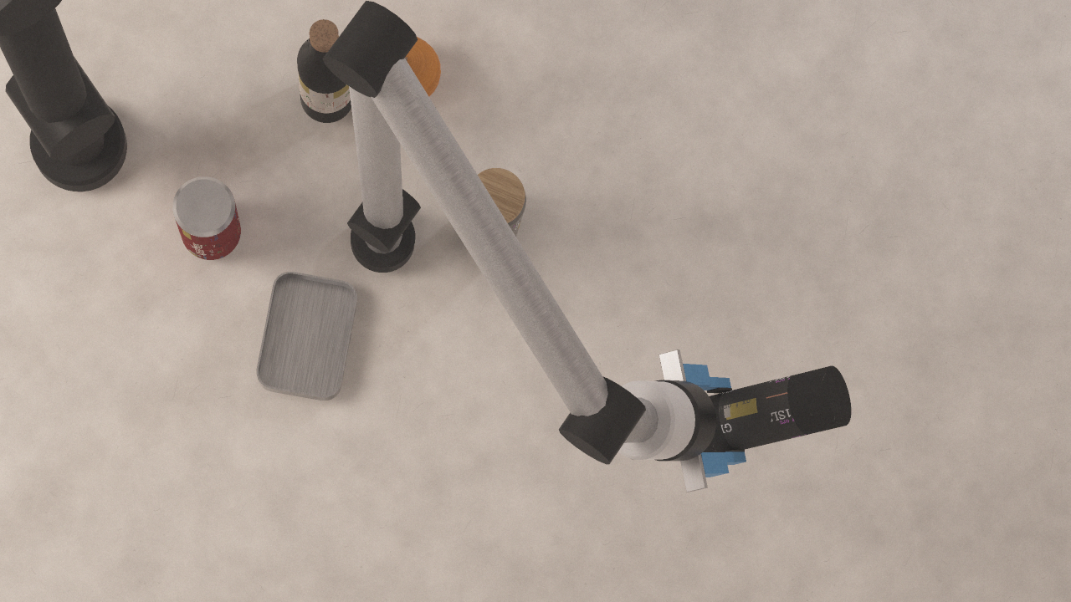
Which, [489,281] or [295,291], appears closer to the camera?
[489,281]

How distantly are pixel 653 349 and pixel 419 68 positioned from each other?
406 millimetres

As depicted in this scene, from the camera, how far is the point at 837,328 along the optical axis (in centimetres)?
250.2

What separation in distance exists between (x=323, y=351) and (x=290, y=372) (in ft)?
0.140

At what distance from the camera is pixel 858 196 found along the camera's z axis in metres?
2.534

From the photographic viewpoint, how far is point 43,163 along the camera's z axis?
7.981ft

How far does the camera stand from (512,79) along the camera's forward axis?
253.0 centimetres

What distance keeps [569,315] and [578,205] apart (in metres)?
0.128

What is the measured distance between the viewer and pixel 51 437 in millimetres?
2410

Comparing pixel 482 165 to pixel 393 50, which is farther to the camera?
pixel 482 165

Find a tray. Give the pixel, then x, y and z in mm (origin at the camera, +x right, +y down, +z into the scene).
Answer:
[306, 336], at (-252, 39, 2450)

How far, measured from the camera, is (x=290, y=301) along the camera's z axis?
2456 millimetres

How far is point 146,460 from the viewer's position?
2413mm

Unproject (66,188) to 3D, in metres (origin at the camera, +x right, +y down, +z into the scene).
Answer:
(-0.518, -0.124, 2.452)

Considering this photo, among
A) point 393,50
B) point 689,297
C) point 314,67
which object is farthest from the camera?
point 689,297

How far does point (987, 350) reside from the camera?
8.237 feet

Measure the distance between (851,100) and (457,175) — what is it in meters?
0.830

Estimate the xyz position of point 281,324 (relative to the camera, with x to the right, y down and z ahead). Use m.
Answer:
(-0.280, 0.026, 2.451)
